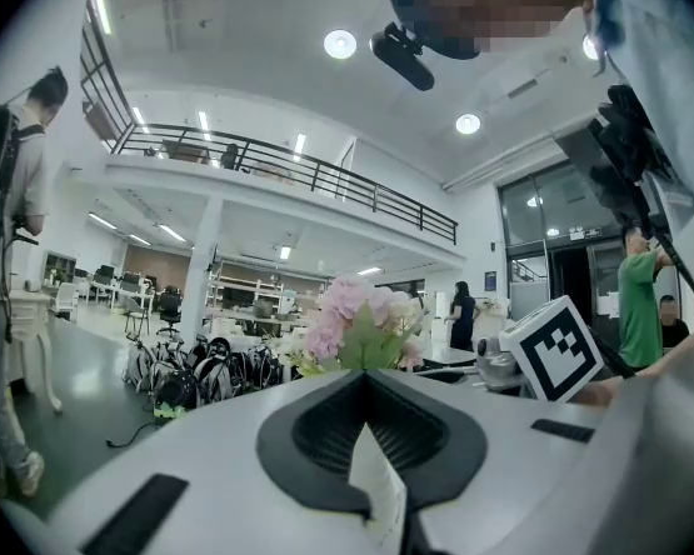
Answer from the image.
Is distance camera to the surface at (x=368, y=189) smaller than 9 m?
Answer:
yes
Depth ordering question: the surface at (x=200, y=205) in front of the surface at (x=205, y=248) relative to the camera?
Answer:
no
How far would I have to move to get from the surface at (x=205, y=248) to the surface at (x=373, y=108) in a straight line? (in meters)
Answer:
4.41 m
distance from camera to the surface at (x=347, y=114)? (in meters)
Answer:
3.34 m
